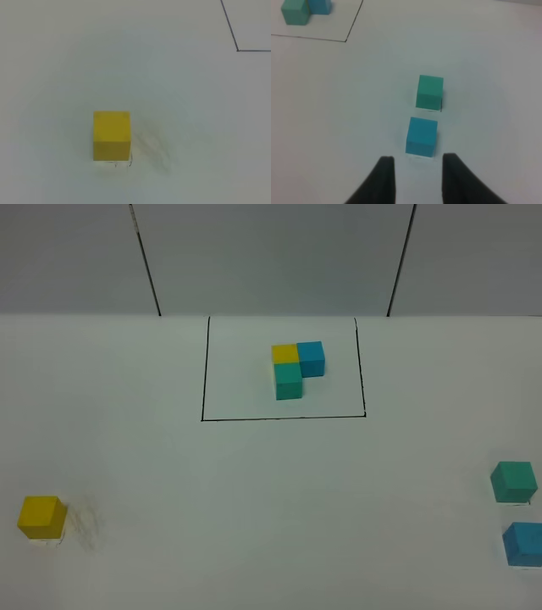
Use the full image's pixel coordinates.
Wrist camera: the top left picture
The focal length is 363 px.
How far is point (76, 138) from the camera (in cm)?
41.4
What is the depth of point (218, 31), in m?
0.52
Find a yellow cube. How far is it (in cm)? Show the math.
Pixel: (111, 135)
Opposite edges: (112, 111), (112, 161)
Span in pixels = 161 - 111 = 50 px
Real span ≈ 5.5 cm
Distance = focal length * real span / span in pixels = 363 * 5.5 / 50 = 39.9 cm
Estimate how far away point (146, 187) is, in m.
0.38
